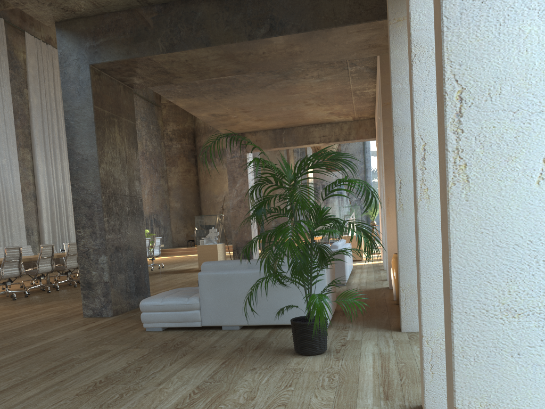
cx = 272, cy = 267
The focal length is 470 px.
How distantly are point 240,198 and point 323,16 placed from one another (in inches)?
333

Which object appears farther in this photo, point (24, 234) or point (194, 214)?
point (194, 214)

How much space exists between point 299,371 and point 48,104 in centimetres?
1833

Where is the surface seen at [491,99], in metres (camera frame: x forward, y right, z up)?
(1.36, 0.64, 0.49)

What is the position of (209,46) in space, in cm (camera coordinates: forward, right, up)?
(564, -75, 267)

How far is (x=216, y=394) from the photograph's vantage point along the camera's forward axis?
2.95 meters

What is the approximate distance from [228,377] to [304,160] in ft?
6.04

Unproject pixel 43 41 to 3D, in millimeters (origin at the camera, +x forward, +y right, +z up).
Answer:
(18036, -8815, 8729)

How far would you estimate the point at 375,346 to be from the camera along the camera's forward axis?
3.88m

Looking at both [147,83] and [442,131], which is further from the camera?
[147,83]

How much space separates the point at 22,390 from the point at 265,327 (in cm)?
235

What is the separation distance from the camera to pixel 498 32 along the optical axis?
4.41 feet

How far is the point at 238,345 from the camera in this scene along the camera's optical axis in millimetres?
4197

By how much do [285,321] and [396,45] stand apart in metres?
2.76

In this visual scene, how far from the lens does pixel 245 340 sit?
4.41m

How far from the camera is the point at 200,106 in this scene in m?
10.4

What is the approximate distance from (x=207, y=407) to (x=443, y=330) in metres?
1.40

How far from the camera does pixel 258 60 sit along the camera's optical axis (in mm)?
6190

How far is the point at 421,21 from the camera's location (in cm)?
227

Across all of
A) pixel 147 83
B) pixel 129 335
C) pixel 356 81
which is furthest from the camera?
pixel 356 81

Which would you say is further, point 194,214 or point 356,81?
point 194,214

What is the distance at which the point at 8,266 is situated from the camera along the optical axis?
8935mm

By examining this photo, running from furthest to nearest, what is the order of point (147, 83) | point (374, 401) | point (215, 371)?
point (147, 83)
point (215, 371)
point (374, 401)
